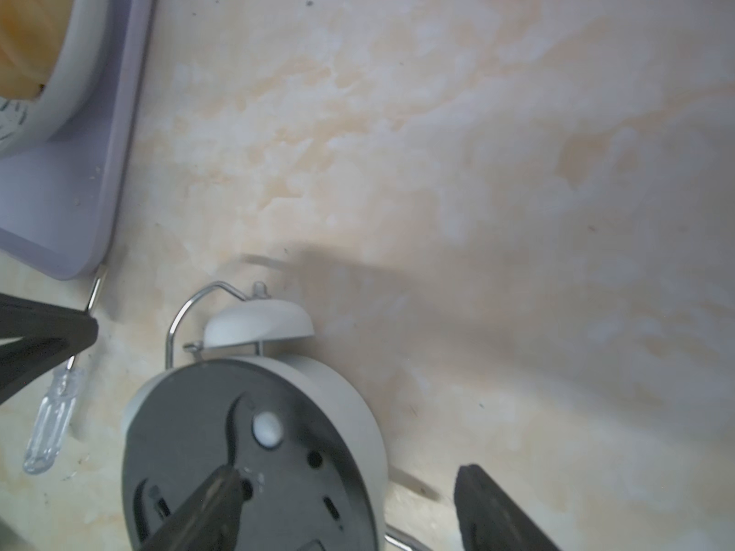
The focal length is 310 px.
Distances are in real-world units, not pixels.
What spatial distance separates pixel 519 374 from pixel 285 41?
0.192m

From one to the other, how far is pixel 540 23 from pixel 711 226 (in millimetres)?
97

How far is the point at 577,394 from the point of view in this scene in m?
0.129

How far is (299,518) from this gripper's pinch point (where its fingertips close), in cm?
3.5

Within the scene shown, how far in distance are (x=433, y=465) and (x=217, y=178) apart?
184 mm

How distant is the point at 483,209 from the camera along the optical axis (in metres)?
0.140

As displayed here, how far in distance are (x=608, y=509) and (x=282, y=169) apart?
0.670ft

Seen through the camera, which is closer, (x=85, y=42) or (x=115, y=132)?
(x=85, y=42)

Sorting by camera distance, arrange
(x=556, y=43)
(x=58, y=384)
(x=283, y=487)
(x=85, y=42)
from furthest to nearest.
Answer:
(x=58, y=384)
(x=85, y=42)
(x=556, y=43)
(x=283, y=487)

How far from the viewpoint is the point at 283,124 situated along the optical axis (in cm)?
16.7

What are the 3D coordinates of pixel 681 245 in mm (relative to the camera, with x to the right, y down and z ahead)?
(115, -10, 122)

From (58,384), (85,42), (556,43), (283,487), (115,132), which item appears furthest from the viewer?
(58,384)

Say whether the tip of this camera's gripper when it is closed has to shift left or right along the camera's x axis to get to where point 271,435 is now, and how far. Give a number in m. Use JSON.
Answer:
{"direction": "left", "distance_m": 0.030}

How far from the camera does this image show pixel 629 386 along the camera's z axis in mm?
125

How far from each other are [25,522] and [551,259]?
0.420 metres

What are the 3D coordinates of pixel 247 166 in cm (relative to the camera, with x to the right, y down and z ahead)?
(-6.8, -5.6, 17.3)

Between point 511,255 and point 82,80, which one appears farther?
point 82,80

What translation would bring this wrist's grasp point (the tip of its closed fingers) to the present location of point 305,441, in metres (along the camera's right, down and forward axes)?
(-0.016, -0.001, 0.013)

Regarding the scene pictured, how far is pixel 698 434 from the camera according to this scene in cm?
11.9

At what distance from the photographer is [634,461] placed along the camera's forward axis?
0.123 meters

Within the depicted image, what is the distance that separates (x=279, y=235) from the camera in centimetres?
16.7

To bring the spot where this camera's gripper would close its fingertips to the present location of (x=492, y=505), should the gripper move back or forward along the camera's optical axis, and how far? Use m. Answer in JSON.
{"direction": "back", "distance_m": 0.019}

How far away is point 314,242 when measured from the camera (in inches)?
6.37

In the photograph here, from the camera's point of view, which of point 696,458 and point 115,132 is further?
point 115,132

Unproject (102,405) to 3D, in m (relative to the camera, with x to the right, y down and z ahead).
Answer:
(-0.192, 0.088, 0.206)

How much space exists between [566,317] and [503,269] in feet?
0.097

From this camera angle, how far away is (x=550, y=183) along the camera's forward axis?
13.4 cm
